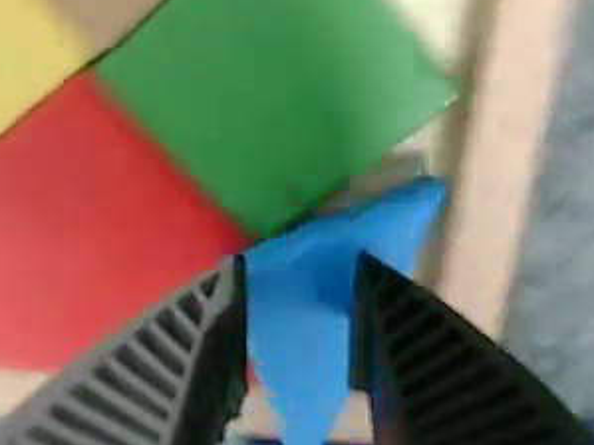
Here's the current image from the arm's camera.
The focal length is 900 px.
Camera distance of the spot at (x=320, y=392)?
5.3 in

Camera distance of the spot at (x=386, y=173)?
4.9 in

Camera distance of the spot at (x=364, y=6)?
4.1 in

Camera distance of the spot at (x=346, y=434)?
5.7 in

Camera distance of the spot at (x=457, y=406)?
3.8 in

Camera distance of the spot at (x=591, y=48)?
4.5 in

